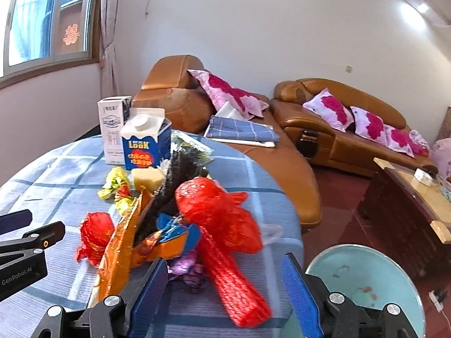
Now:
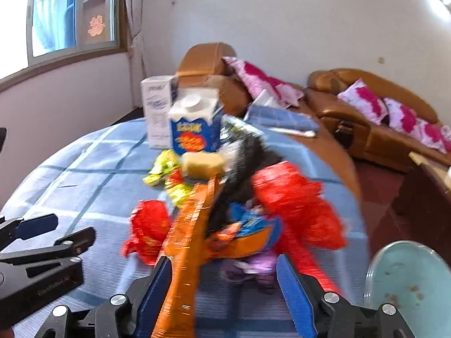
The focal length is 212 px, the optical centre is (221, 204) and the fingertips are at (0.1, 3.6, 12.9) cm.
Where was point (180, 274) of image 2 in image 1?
[113, 274]
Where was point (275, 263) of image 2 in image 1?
[193, 265]
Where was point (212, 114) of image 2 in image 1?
[159, 132]
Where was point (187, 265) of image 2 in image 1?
[119, 266]
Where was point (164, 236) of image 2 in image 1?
[106, 242]
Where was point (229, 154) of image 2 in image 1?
[165, 170]
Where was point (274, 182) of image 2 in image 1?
[185, 194]
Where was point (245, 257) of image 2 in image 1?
[168, 260]
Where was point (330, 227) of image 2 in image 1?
[243, 234]
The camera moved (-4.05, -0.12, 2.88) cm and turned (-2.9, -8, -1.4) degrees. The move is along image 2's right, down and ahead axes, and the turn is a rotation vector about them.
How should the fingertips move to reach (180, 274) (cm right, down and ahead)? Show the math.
Same point in image 1: (113, 274)
Lens distortion: too large to triangulate
Depth by eye ≈ 13.9 cm
Right of the camera ≈ -2.8 cm
Down from the camera ≈ 4.8 cm
From the fingertips = (right, down, depth) - fingertips = (-2.8, 4.8, 13.9) - (0.1, 3.6, 12.9) = (-2.9, 1.2, 1.0) cm
Between the fingers? maybe
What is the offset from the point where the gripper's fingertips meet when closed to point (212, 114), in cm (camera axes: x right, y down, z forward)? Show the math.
Same point in image 1: (159, 132)
Lens distortion: too large to triangulate
Depth by eye ≈ 29.5 cm
Right of the camera ≈ -1.3 cm
Down from the camera ≈ -13.5 cm
From the fingertips = (right, down, depth) - fingertips = (-1.3, -13.5, 29.5) - (0.1, 3.6, 12.9) = (-1.4, -17.1, 16.6) cm
Between the fingers? no
